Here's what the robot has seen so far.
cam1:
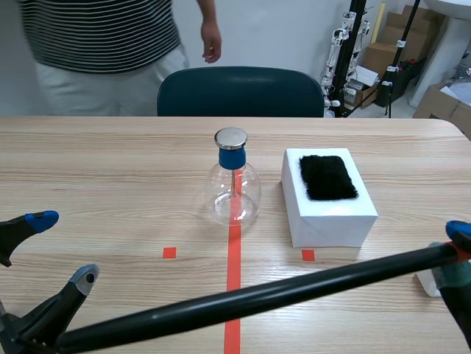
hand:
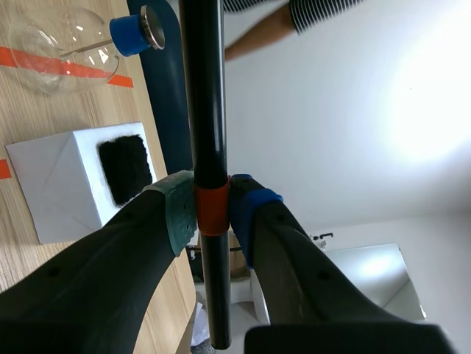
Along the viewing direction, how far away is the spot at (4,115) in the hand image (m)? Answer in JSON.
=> {"result_m": 0.29}
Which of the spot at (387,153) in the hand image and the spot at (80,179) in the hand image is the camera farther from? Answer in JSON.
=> {"result": "spot at (387,153) in the hand image"}
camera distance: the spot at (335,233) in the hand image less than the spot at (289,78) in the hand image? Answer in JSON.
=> {"result": false}
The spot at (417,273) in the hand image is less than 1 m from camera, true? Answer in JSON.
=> {"result": false}
